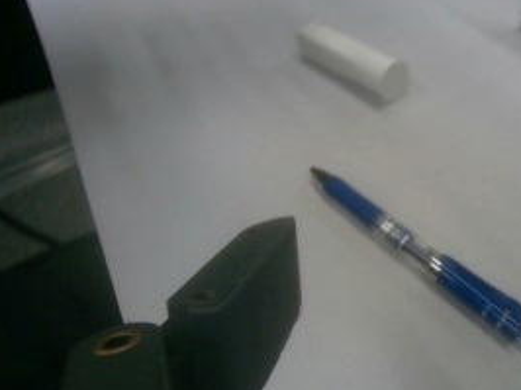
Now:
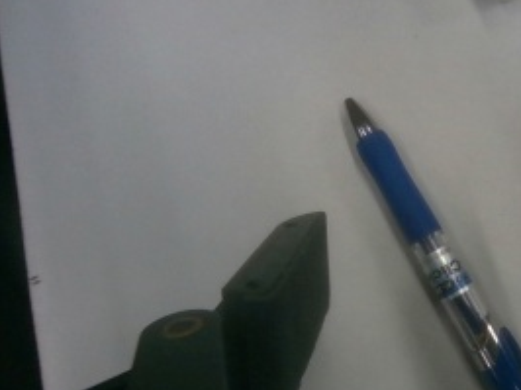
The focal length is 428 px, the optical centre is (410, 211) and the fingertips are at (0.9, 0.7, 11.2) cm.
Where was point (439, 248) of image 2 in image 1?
[384, 222]
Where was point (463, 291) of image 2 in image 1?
[404, 240]
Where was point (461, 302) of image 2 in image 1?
[407, 248]
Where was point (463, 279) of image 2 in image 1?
[403, 233]
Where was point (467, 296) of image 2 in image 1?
[409, 243]
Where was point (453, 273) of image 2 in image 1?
[396, 232]
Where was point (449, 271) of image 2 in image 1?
[393, 231]
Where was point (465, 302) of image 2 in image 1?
[409, 248]
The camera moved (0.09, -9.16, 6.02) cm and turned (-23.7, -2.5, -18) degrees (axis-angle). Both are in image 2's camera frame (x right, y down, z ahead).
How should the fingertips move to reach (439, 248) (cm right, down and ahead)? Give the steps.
Same point in image 1: (384, 222)
Lens distortion: small
With the camera's turn undone = (384, 222) rotated by (23.7, 2.5, 18) degrees = (428, 33)
Parallax in y = 33 - 248 = -215 px
Pixels from centre = 33 - 211 = -178 px
Depth = (focal length * move down - pixels from centre * move ahead) / parallax = (428 * (-9.16) - (-178) * 6.02) / (-215) = (-3920.48 - (-1071.56)) / (-215) = -2848.92 / (-215) = 13.3 cm
Right of the camera = (x - centre x) * depth / focal length = (439 - 410) * 13.3 / 428 = 0.9 cm
Down from the camera = (y - centre y) * depth / focal length = (248 - 211) * 13.3 / 428 = 1.1 cm
Offset = (right, down, depth) - fingertips = (0.9, 1.1, 13.3) - (0.9, 0.7, 11.2) = (0.0, 0.4, 2.1) cm
Between the fingers? no
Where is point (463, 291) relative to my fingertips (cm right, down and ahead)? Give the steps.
Same point in image 1: (404, 240)
Lens distortion: small
With the camera's turn undone = (404, 240) rotated by (23.7, 2.5, 18) degrees = (443, 59)
Parallax in y = 59 - 291 = -232 px
Pixels from centre = 59 - 211 = -152 px
Depth = (focal length * move down - pixels from centre * move ahead) / parallax = (428 * (-9.16) - (-152) * 6.02) / (-232) = (-3920.48 - (-915.04)) / (-232) = -3005.44 / (-232) = 13.0 cm
Right of the camera = (x - centre x) * depth / focal length = (463 - 410) * 13.0 / 428 = 1.6 cm
Down from the camera = (y - centre y) * depth / focal length = (291 - 211) * 13.0 / 428 = 2.4 cm
Offset = (right, down, depth) - fingertips = (1.6, 2.4, 13.0) - (0.9, 0.7, 11.2) = (0.7, 1.7, 1.8) cm
Between the fingers? no
